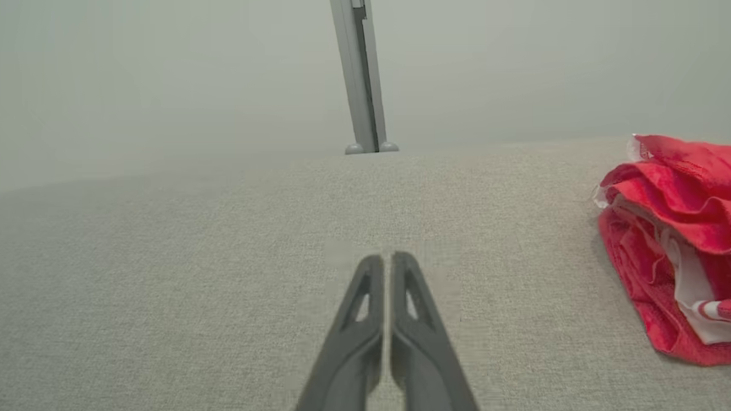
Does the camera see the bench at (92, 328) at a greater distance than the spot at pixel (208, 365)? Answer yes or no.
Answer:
yes
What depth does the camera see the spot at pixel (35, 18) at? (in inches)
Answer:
32.0 in
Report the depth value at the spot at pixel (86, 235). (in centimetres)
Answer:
43.4 cm
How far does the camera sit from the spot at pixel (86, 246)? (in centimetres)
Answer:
41.1 cm
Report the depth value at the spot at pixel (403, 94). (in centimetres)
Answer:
80.9 cm
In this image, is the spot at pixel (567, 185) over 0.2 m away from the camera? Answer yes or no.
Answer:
yes
